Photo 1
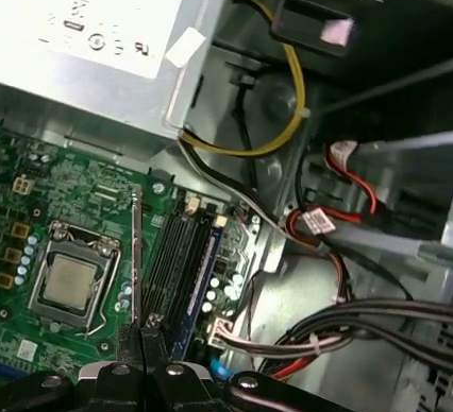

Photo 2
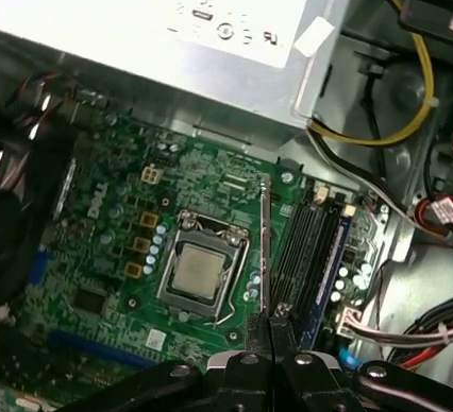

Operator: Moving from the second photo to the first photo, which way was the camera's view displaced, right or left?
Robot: right
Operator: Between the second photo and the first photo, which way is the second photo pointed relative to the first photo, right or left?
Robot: left
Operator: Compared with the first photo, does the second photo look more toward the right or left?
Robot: left
